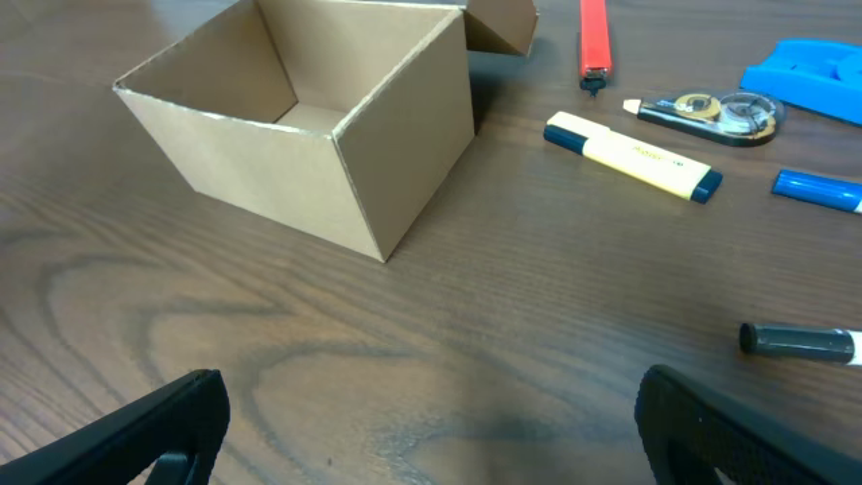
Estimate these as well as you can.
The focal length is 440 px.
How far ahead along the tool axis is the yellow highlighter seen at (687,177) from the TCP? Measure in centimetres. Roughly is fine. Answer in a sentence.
In the pointing direction, the distance still to close between the jaws and the yellow highlighter seen at (687,177) is 18 cm.
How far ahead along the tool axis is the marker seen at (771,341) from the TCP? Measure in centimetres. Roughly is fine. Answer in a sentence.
In the pointing direction, the distance still to close between the jaws and the marker seen at (771,341) is 9 cm.
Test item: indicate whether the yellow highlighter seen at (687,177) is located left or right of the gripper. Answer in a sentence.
For alignment with the yellow highlighter seen at (687,177), the direction of travel is right.
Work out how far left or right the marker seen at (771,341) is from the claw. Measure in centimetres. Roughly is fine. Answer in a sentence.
Lining my fingers up with the marker seen at (771,341) takes a sideways move of 16 cm to the right.
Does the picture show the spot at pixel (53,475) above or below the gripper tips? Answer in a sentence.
The spot at pixel (53,475) appears below the gripper tips in the picture.
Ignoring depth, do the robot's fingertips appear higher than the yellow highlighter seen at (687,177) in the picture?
No.
